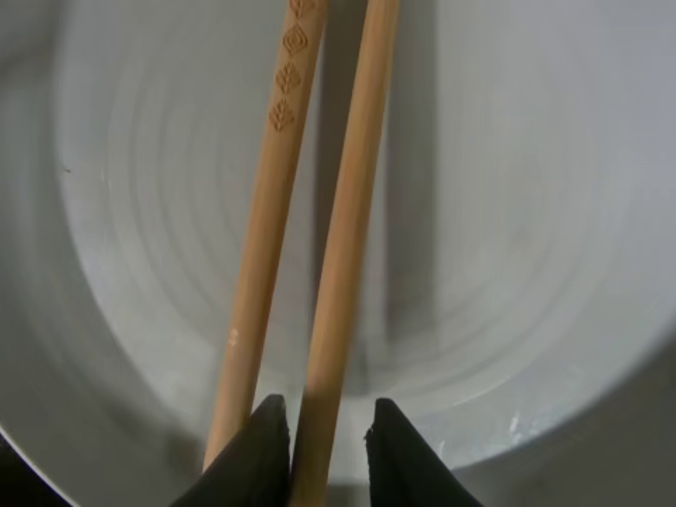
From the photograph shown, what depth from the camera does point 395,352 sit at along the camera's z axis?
10.9 cm

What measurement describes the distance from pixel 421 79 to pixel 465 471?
0.092 m

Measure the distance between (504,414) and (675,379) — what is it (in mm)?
36

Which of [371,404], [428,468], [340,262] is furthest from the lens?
[371,404]

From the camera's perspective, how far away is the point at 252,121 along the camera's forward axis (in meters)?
0.104

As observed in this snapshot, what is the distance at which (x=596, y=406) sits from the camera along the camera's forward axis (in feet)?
0.342

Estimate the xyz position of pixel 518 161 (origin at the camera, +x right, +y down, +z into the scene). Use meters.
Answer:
(0.039, -0.020, 0.100)

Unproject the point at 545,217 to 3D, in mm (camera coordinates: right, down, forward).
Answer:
(46, -8, 101)

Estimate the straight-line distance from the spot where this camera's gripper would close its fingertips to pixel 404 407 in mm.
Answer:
25

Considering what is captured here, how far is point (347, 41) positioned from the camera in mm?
99

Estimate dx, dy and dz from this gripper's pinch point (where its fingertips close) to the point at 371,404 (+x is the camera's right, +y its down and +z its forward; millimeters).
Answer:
(11, 2, 16)

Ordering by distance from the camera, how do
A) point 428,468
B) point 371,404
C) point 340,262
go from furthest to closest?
1. point 371,404
2. point 340,262
3. point 428,468

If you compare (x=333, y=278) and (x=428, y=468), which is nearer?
(x=428, y=468)

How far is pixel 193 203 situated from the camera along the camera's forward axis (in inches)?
4.25

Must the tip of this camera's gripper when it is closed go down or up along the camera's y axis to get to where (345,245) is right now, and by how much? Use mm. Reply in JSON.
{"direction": "up", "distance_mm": 36}

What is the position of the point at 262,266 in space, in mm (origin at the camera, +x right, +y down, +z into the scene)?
(-15, 3, 88)

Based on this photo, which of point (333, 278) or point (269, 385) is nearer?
point (333, 278)

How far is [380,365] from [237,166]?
5.8 centimetres

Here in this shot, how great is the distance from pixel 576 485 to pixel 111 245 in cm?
12.1

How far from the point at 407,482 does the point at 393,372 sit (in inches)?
1.93

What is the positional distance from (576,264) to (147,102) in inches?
4.12

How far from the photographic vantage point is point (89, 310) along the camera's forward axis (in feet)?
0.369

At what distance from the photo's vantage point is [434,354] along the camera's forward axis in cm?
10.8

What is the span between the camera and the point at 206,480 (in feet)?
0.198

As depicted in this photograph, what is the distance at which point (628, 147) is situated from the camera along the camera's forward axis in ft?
0.318

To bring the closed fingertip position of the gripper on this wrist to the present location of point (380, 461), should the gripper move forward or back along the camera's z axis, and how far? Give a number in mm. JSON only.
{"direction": "back", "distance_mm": 18}
